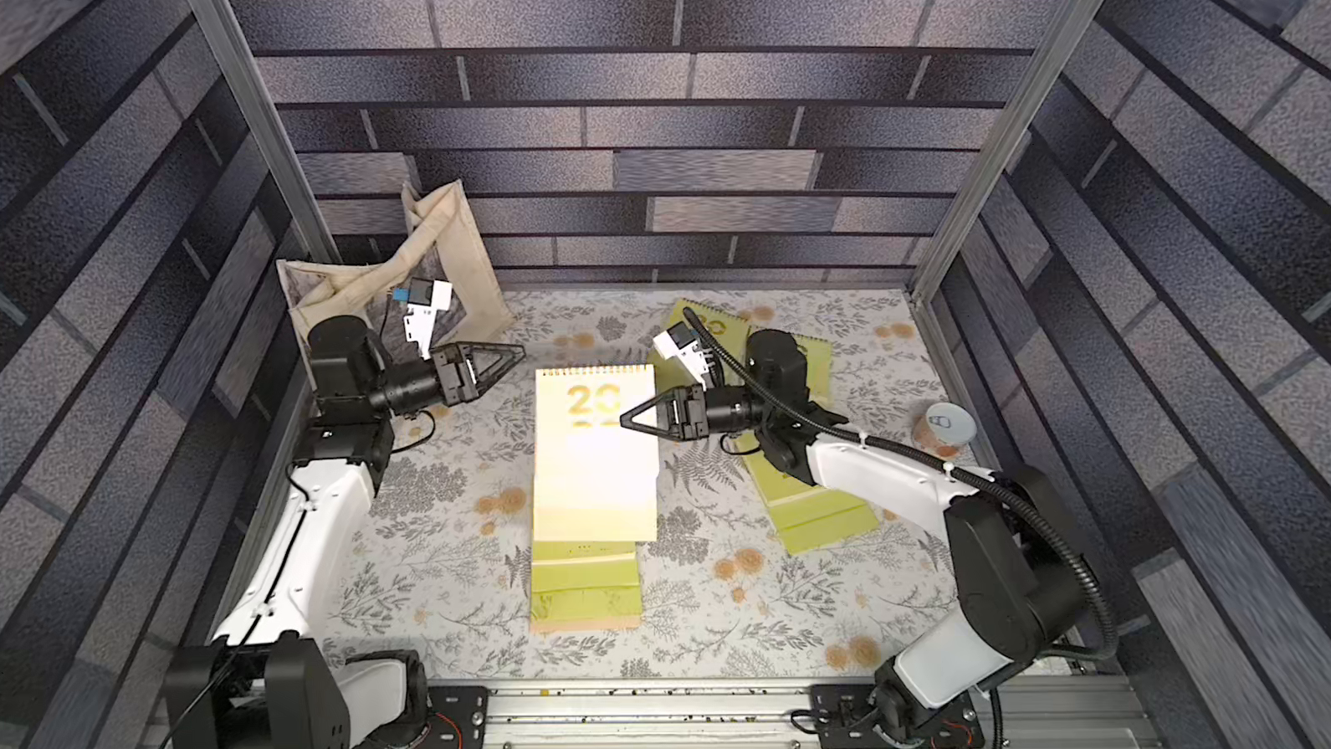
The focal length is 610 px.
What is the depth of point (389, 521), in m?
0.928
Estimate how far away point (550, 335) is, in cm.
115.9
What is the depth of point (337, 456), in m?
0.567
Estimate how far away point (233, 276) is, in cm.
91.4
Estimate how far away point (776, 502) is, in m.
0.933
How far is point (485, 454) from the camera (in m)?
0.998
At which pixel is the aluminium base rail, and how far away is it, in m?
(533, 724), 0.769 m
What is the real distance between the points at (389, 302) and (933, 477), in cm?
57.5
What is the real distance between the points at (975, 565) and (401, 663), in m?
0.571
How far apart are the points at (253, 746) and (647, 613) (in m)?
0.530
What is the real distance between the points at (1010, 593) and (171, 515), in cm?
92.4
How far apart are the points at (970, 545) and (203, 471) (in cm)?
92.5
